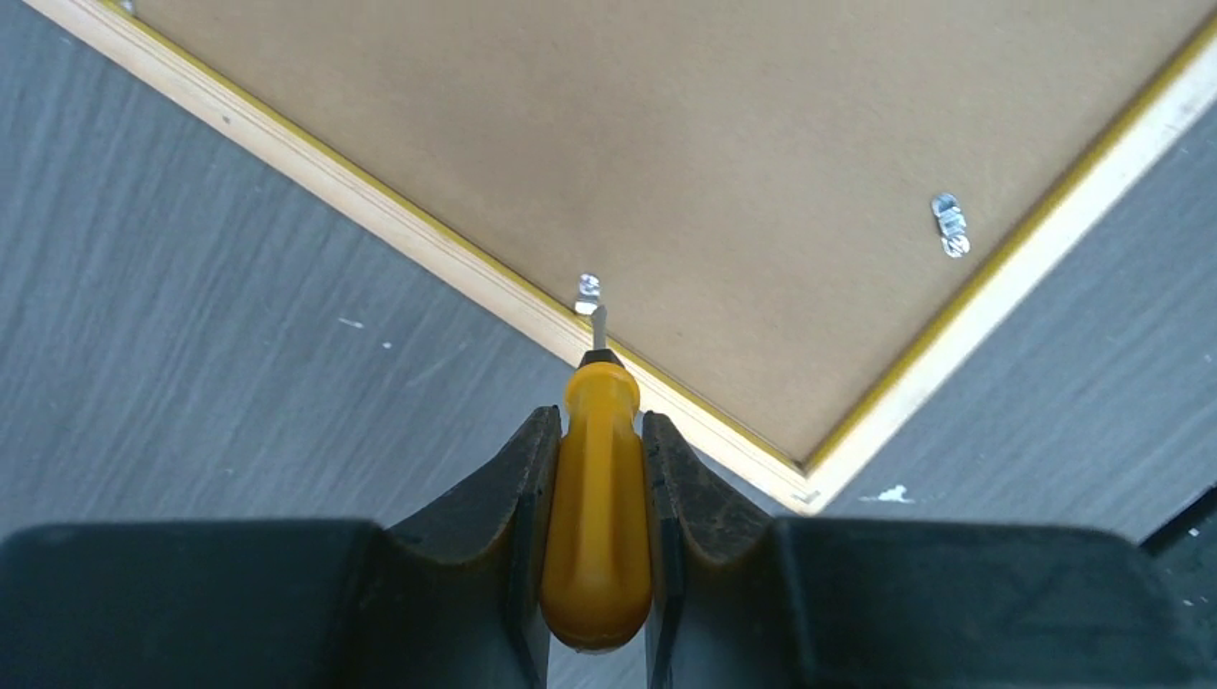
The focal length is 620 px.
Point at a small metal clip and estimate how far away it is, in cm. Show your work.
Pixel: (952, 226)
Endpoints: (942, 193), (960, 255)
Size in pixels = sqrt((960 - 942)^2 + (255 - 193)^2) = 65 px
Physical size: about 2.4 cm
Distance from the camera = focal length * physical size / size in pixels = 620 * 2.4 / 65 = 22.9 cm
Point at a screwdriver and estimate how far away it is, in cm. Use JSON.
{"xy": [597, 551], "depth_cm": 10.0}
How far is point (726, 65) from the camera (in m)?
0.214
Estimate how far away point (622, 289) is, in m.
0.242
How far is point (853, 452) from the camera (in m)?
0.247
